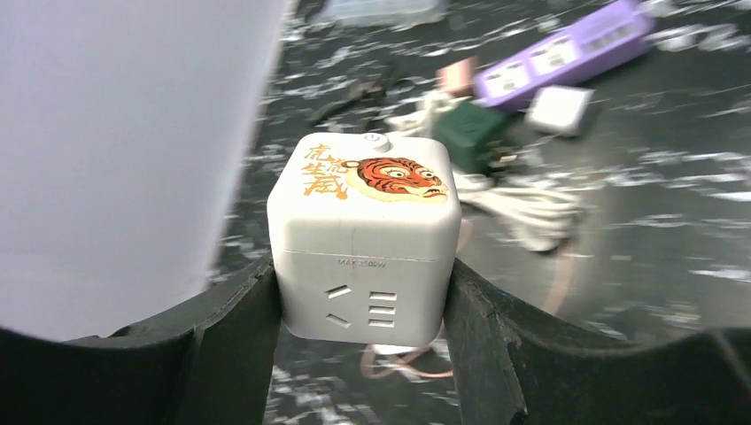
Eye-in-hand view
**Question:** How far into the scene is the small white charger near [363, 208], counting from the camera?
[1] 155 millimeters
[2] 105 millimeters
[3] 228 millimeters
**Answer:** 2

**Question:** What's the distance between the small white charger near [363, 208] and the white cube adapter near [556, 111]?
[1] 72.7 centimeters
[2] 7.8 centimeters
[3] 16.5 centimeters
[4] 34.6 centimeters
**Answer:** 4

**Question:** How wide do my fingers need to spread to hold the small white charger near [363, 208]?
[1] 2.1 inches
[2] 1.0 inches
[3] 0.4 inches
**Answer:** 1

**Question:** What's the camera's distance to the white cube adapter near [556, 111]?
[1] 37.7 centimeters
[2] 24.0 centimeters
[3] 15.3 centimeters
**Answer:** 1

